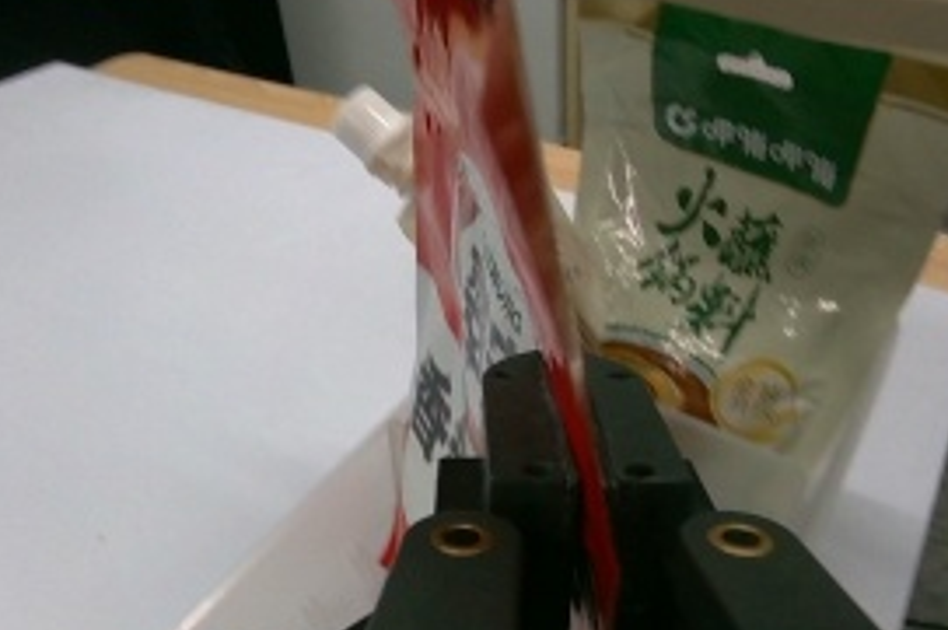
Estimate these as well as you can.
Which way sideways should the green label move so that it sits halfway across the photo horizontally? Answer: left
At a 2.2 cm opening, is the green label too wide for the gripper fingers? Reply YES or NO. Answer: YES
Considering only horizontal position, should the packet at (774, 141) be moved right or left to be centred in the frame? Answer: left
